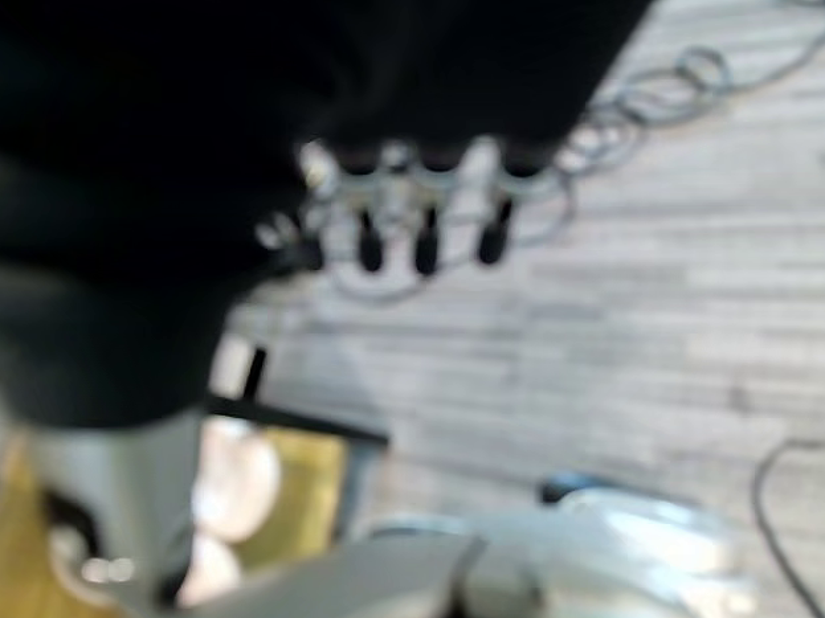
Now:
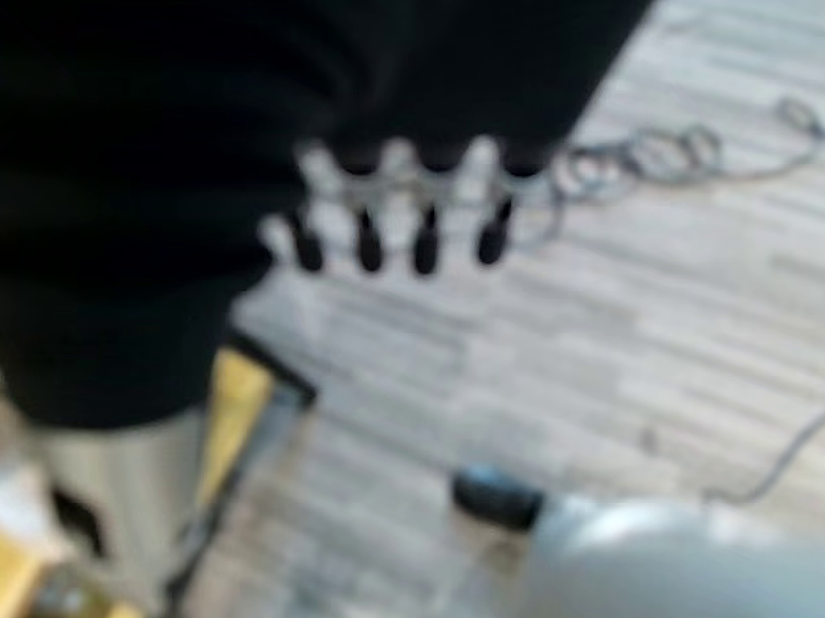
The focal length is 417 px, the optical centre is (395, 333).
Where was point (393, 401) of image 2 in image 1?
[460, 429]
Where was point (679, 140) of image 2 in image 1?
[676, 72]
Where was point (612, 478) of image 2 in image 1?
[709, 449]
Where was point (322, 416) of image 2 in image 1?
[400, 460]
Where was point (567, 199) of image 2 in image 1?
[574, 175]
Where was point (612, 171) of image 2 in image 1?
[612, 132]
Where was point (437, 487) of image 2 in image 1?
[525, 501]
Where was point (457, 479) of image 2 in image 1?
[544, 488]
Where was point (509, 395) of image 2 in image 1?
[572, 391]
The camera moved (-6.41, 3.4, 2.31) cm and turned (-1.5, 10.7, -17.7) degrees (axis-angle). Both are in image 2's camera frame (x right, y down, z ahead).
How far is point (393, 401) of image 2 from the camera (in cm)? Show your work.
In image 1: (460, 429)
Lens distortion: small
Without the rotation = (460, 429) rotated by (1.5, -10.7, 17.7) degrees = (353, 420)
Disparity in x = 353 - 393 = -40 px
Pixels from centre = 353 - 395 = -42 px
Depth = (focal length * move right - pixels from centre * move ahead) / disparity = (417 * (-6.41) - (-42) * 2.31) / (-40) = (-2672.97 - (-97.02)) / (-40) = -2575.95 / (-40) = 64.4 cm
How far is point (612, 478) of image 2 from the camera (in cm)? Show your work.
In image 1: (709, 449)
Lens distortion: small
Without the rotation = (709, 449) rotated by (1.5, -10.7, 17.7) degrees = (559, 495)
Disparity in x = 559 - 612 = -53 px
Pixels from centre = 559 - 395 = 164 px
Depth = (focal length * move right - pixels from centre * move ahead) / disparity = (417 * (-6.41) - 164 * 2.31) / (-53) = (-2672.97 - 378.84) / (-53) = -3051.81 / (-53) = 57.6 cm
